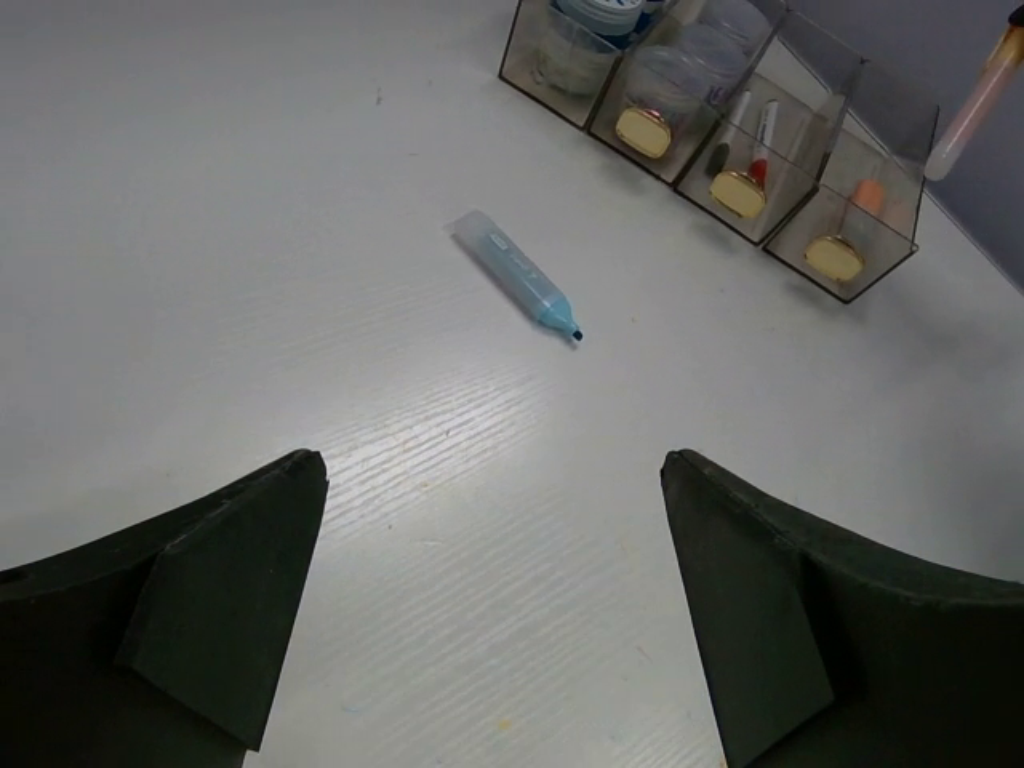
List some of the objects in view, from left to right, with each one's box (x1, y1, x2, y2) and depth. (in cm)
1. light blue marker: [451, 211, 582, 341]; 37.8 cm
2. clear plastic organizer: [499, 0, 699, 128]; 43.8 cm
3. clear plastic container: [534, 6, 618, 96]; 43.7 cm
4. clear plastic organizer: [589, 0, 787, 184]; 43.3 cm
5. clear plastic container: [624, 46, 714, 131]; 42.6 cm
6. clear plastic container: [670, 24, 749, 107]; 47.1 cm
7. clear plastic organizer: [677, 13, 862, 245]; 41.8 cm
8. clear plastic container: [677, 74, 837, 245]; 42.3 cm
9. black marker: [706, 90, 752, 178]; 43.6 cm
10. clear plastic organizer: [765, 62, 939, 302]; 41.8 cm
11. orange marker: [842, 179, 885, 250]; 51.2 cm

